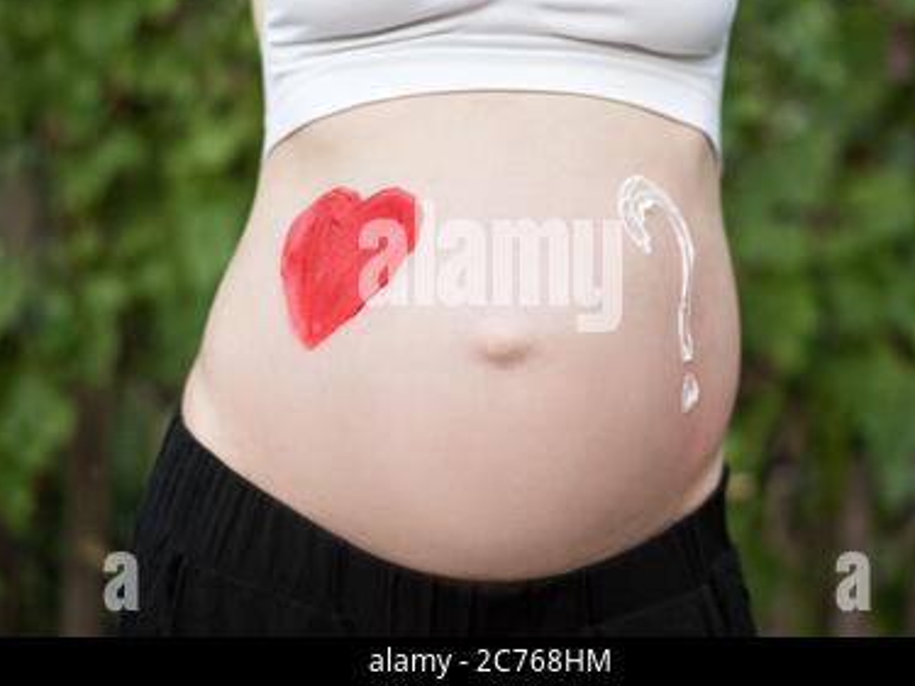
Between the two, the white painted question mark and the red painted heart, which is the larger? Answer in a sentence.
The bigger of the two, the white painted question mark or the red painted heart, is the white painted question mark.
